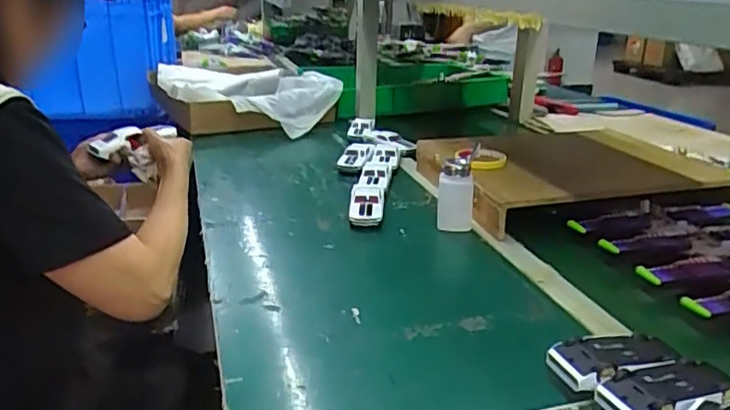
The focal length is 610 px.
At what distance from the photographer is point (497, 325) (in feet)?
2.264

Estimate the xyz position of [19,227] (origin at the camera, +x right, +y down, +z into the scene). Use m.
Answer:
(-0.357, 0.023, 0.626)

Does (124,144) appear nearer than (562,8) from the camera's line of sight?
No

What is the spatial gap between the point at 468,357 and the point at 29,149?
508 millimetres

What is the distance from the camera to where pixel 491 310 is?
711 mm

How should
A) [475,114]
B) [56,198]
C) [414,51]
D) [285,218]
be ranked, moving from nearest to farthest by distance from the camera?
[56,198], [285,218], [475,114], [414,51]

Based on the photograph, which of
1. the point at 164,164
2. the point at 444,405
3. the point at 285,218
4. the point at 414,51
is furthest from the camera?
the point at 414,51

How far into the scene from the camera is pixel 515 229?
898 mm

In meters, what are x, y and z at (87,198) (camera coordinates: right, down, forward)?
(-0.304, -0.007, 0.665)

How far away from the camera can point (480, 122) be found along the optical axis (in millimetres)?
1837

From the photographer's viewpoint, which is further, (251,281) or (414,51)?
(414,51)

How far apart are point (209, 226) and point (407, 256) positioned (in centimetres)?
32.8

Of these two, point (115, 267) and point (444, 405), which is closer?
point (444, 405)

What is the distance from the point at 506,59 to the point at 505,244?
1497 millimetres

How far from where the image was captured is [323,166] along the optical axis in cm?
133.1

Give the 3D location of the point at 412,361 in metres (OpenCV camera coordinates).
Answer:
(0.050, 0.165, 0.639)

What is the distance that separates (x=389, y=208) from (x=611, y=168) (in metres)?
0.371

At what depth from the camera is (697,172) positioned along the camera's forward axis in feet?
3.534

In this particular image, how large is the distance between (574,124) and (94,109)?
153.5cm

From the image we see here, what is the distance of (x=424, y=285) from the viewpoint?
0.794m

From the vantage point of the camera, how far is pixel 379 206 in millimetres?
1003

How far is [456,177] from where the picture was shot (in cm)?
93.0

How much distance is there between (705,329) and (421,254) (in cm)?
37.3
